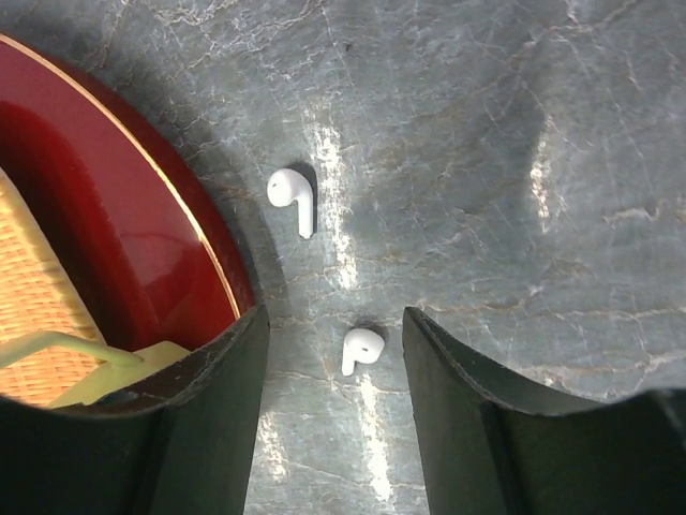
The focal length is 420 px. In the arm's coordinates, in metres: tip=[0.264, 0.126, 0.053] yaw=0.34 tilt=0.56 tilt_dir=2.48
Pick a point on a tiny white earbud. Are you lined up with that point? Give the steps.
Tiny white earbud: pixel (286, 187)
Going straight down, the gripper lands at: (367, 269)
Offset right in the picture ~ -0.031 m
Offset up in the picture ~ 0.038 m
Picture right, in the arm's axes = (cos(yaw), sin(yaw)) = (cos(0.34), sin(0.34)) = (0.943, 0.333)
Picture up, in the arm's axes = (-sin(yaw), cos(yaw)) = (-0.333, 0.943)
Move = offset right * picture right + offset up * picture up = -0.031 * (0.943, 0.333) + 0.038 * (-0.333, 0.943) = (-0.042, 0.026) m
Goal = tip + move = (0.264, 0.126) + (-0.042, 0.026) = (0.222, 0.152) m
Distance to move = sqrt((-0.042)**2 + 0.026**2) = 0.049 m
Lined up (within 0.02 m)? 0.049 >= 0.02, so no
